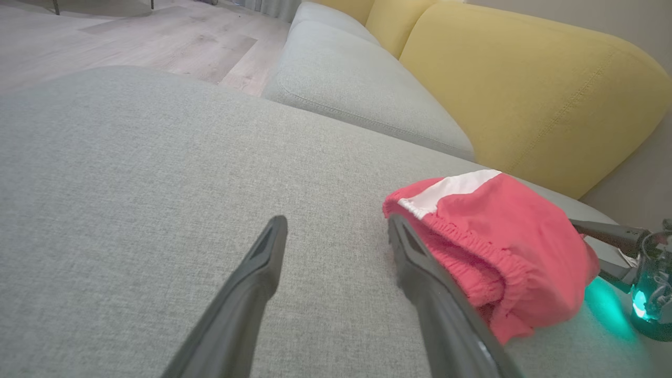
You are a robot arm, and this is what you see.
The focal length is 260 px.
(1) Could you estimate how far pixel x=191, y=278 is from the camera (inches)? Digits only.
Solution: 5.9
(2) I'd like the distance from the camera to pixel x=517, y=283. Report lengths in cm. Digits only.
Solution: 14.5
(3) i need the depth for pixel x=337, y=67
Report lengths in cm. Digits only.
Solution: 67.2
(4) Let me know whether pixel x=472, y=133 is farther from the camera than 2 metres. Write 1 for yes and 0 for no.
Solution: 0
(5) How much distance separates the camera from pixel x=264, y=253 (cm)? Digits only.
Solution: 8.4
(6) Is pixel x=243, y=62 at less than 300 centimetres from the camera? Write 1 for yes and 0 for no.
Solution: 1
